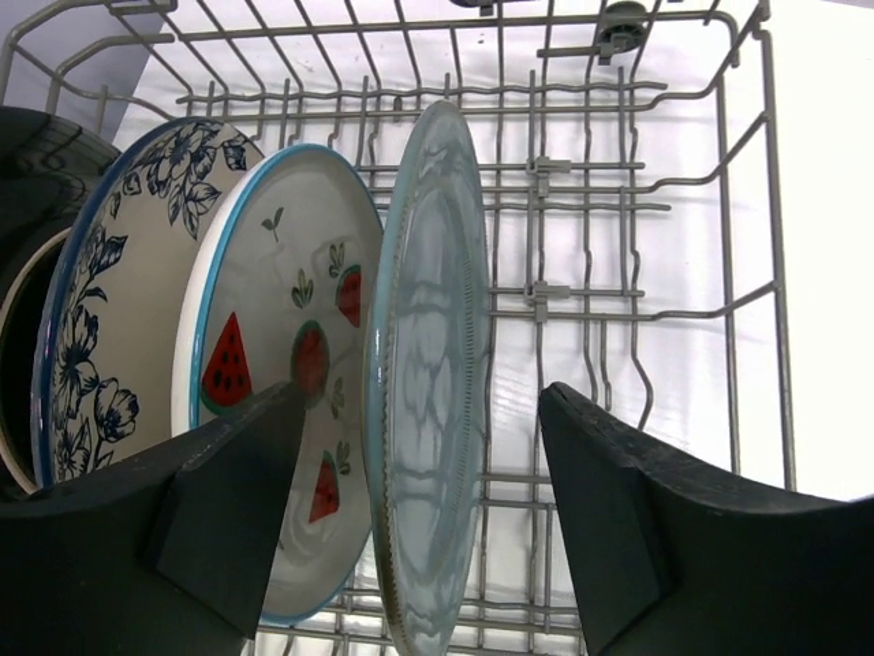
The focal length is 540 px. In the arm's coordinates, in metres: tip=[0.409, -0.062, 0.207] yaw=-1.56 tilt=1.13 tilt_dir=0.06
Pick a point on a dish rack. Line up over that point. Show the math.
Dish rack: at (623, 126)
Spot straight below the gripper: (419, 393)
Offset right in the image ≈ 0.110 m
Offset up in the image ≈ 0.197 m
Image right, in the arm's axes = (cos(yaw), sin(yaw)) = (cos(-1.56), sin(-1.56)) = (0.011, -1.000)
Image up, in the arm's axes = (-sin(yaw), cos(yaw)) = (1.000, 0.011)
Move = offset right · image right + offset up · image up = 0.110 · (0.011, -1.000) + 0.197 · (1.000, 0.011) = (0.198, -0.108) m
New position = tip + move = (0.409, -0.062) + (0.198, -0.108) = (0.607, -0.170) m
Length of the move = √(0.198² + (-0.108)²) = 0.226 m
Lined up already (within 0.02 m)? 0.226 ≥ 0.02, so no
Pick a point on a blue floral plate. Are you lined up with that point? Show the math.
Blue floral plate: at (116, 290)
Spot straight below the gripper: (419, 393)
Offset right in the image ≈ -0.111 m
Offset up in the image ≈ 0.040 m
Image right, in the arm's axes = (cos(yaw), sin(yaw)) = (cos(-1.56), sin(-1.56)) = (0.011, -1.000)
Image up, in the arm's axes = (-sin(yaw), cos(yaw)) = (1.000, 0.011)
Move = offset right · image right + offset up · image up = -0.111 · (0.011, -1.000) + 0.040 · (1.000, 0.011) = (0.039, 0.111) m
New position = tip + move = (0.409, -0.062) + (0.039, 0.111) = (0.448, 0.049) m
Length of the move = √(0.039² + 0.111²) = 0.118 m
Lined up (within 0.02 m)? 0.118 ≥ 0.02, so no
